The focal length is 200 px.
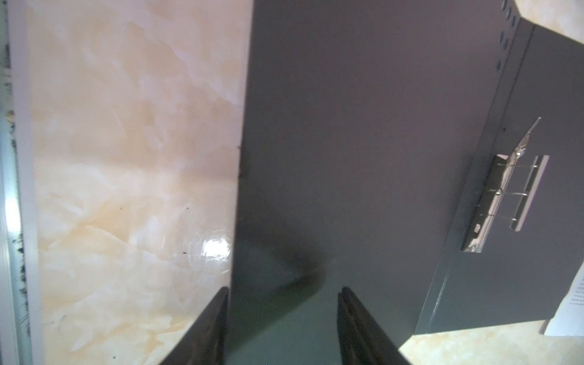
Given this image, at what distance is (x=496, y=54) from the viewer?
164mm

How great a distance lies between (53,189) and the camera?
0.413 feet

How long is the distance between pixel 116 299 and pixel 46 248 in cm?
5.4

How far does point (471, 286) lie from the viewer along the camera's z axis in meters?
0.236

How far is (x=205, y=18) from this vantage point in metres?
0.122

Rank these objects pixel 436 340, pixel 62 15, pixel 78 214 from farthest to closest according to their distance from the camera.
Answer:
pixel 436 340, pixel 78 214, pixel 62 15

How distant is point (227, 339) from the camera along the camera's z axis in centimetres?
17.9

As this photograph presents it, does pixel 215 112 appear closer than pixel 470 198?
Yes

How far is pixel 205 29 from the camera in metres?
0.123

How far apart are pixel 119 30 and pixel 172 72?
0.102 ft

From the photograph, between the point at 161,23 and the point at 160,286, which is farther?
the point at 160,286

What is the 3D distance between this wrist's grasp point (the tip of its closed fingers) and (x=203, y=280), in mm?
97

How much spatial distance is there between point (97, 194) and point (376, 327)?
16.8cm

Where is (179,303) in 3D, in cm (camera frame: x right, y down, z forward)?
(-8.4, 9.0, 16.3)

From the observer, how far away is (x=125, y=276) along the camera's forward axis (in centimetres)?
14.9

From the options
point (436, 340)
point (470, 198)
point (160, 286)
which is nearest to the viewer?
point (160, 286)

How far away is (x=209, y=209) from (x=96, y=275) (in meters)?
0.089

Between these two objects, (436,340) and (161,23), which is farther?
(436,340)

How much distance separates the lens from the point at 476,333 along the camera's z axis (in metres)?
0.273

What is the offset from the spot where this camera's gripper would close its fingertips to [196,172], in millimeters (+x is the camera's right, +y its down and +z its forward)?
(-61, -57, 48)

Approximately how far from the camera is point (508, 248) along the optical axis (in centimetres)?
23.1

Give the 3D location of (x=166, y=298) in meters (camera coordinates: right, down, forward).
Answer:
(-0.093, 0.085, 0.160)

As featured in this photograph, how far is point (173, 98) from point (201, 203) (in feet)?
0.221

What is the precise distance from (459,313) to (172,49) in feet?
1.236

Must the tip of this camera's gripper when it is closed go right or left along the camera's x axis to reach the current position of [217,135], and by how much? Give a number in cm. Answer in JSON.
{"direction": "left", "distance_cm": 4.5}

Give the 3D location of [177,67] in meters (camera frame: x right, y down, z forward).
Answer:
(-0.066, -0.066, 0.125)

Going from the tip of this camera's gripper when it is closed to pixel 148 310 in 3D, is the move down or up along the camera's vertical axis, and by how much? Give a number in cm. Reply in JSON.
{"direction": "down", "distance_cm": 4.2}
